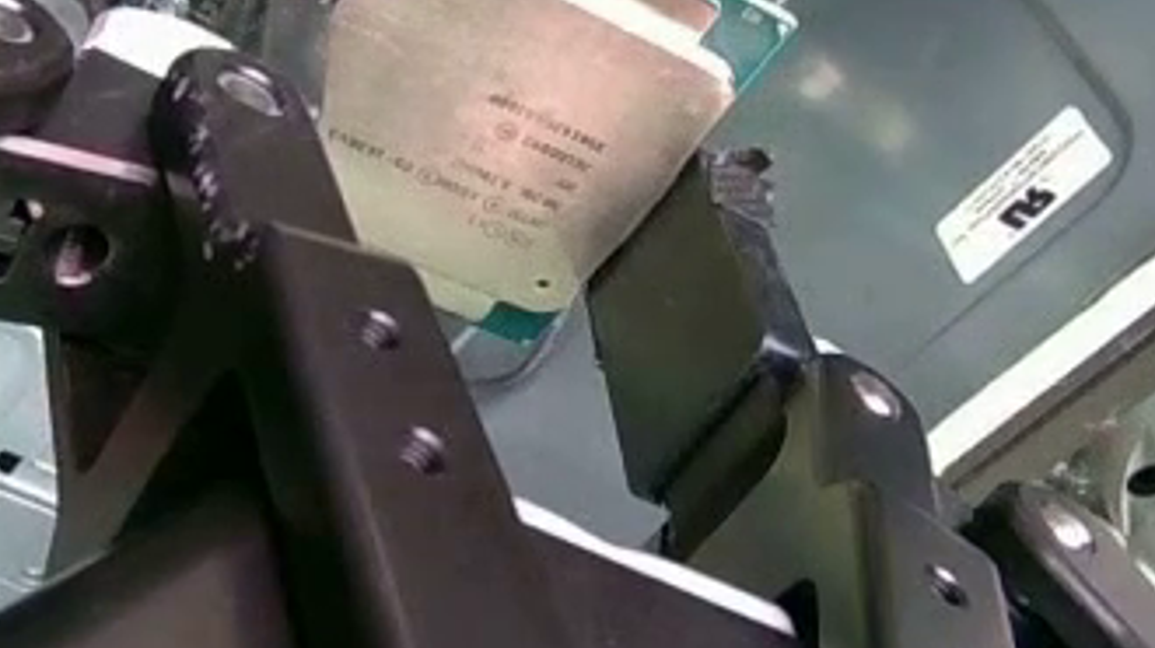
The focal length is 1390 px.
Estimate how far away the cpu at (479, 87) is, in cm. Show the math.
Physical size ≈ 4.3 cm
Opposite edges: (329, 7), (665, 187)
Size in pixels = sqrt((665 - 329)^2 + (187 - 7)^2) = 381 px
Distance from the camera = focal length * physical size / size in pixels = 1390 * 4.3 / 381 = 15.7 cm
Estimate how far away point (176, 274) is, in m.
0.109
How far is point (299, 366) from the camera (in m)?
0.082
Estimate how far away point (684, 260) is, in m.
0.148
